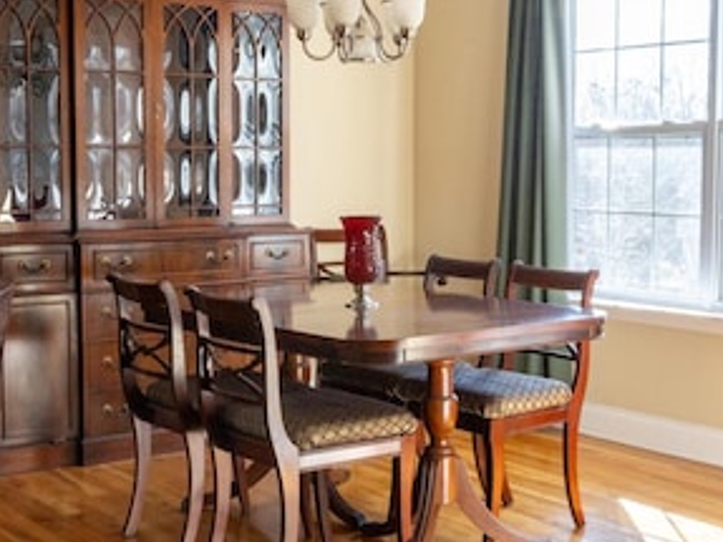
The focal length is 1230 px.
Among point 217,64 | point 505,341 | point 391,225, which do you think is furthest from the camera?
point 391,225

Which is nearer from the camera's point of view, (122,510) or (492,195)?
(122,510)

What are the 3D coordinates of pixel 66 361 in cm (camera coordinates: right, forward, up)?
(-118, 504, -36)

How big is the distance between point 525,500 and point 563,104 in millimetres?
1942

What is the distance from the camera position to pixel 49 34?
5023mm

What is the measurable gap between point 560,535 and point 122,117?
251 cm

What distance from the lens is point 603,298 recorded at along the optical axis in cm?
553

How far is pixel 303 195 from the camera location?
244 inches

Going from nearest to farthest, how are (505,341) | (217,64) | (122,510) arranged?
(505,341), (122,510), (217,64)

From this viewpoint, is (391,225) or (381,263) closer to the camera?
(381,263)

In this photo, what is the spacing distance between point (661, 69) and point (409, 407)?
219 centimetres

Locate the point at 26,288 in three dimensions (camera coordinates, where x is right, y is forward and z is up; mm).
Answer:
(-1307, 4932, -68)

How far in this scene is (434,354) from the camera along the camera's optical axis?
10.9ft

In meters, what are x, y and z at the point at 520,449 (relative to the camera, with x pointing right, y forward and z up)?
(0.69, 5.29, -0.77)

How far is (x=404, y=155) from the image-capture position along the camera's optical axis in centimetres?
651

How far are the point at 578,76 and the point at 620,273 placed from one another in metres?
0.93

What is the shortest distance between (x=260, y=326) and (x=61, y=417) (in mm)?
2028

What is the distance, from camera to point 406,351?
326 centimetres

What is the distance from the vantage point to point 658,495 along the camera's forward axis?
4535mm

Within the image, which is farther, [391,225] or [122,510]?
[391,225]

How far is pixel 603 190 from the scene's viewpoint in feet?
18.2

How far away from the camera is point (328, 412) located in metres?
3.57

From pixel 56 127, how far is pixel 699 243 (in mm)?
2678
